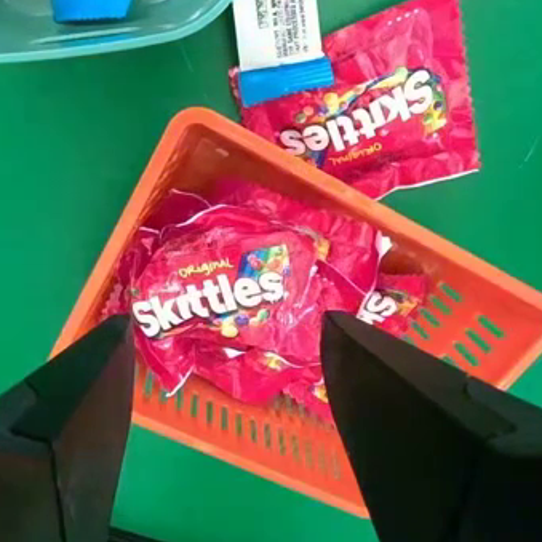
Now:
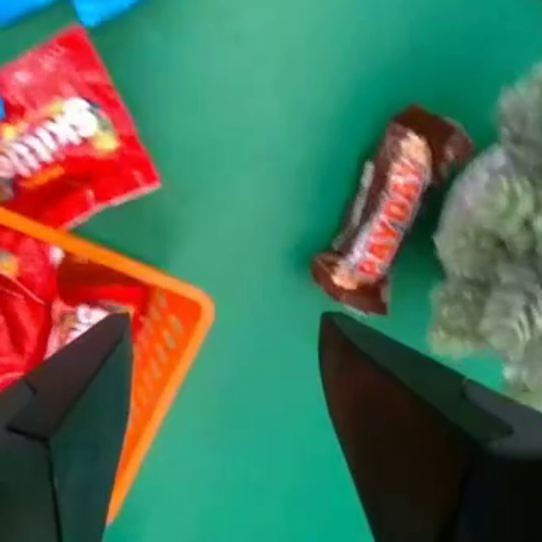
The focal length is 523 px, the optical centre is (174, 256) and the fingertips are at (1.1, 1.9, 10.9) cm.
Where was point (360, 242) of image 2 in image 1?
out of view
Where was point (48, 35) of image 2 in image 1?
out of view
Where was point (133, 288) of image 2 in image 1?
[420, 277]
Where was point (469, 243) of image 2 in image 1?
out of view
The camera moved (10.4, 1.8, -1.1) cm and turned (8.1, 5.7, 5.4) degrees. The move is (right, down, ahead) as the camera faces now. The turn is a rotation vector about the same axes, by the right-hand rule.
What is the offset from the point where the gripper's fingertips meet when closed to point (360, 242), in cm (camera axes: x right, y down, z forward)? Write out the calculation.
Match in image 1: out of view, so can't triangulate
Depth by eye: about 23.4 cm
Right of the camera = (x - centre x) * depth / focal length = (360 - 174) * 23.4 / 523 = 8.3 cm
Down from the camera = (y - centre y) * depth / focal length = (242 - 256) * 23.4 / 523 = -0.6 cm
From the fingertips = (right, down, depth) - fingertips = (8.3, -0.6, 23.4) - (1.1, 1.9, 10.9) = (7.2, -2.5, 12.5) cm
Is that point where the fingertips would close? no
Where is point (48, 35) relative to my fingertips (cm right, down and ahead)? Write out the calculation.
Match in image 1: out of view, so can't triangulate
Depth by eye: about 21.7 cm
Right of the camera = (x - centre x) * depth / focal length = (48 - 174) * 21.7 / 523 = -5.2 cm
Down from the camera = (y - centre y) * depth / focal length = (35 - 256) * 21.7 / 523 = -9.2 cm
From the fingertips = (right, down, depth) - fingertips = (-5.2, -9.2, 21.7) - (1.1, 1.9, 10.9) = (-6.3, -11.1, 10.8) cm
Is that point where the fingertips would close? no
